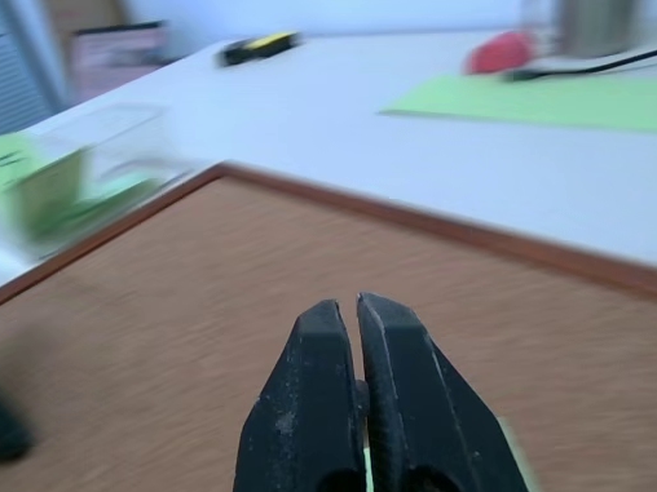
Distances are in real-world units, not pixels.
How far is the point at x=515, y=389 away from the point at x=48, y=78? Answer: 133.6cm or so.
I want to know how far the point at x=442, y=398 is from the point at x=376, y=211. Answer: It comes to 22.5cm.
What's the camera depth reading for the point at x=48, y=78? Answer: It's roughly 119.3cm from the lens.
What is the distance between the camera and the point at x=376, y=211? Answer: 28.8cm.
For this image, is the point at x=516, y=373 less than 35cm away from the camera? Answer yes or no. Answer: yes
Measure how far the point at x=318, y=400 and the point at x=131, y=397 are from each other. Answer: Approximately 16.4cm.
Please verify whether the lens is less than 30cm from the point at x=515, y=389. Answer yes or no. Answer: yes
